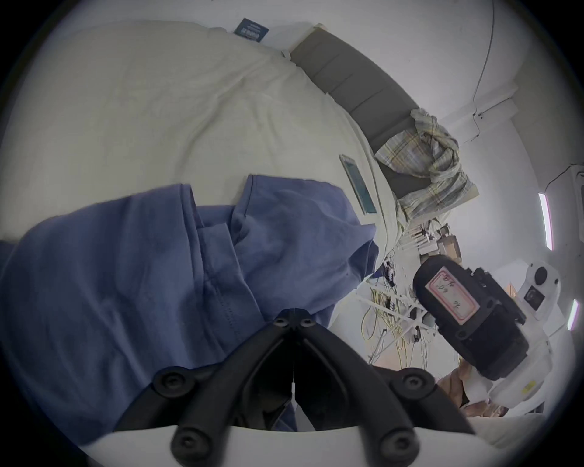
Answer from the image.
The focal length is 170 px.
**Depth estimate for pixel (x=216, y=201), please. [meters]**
It's roughly 0.150 metres from the lens.

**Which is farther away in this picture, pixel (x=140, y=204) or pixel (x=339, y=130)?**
Pixel (x=339, y=130) is the farther one.

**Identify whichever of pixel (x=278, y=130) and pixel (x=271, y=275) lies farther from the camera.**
I'd go with pixel (x=278, y=130).

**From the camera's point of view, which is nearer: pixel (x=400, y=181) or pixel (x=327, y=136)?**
Looks like pixel (x=327, y=136).

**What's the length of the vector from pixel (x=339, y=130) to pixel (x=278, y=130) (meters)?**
It's about 0.299 metres.

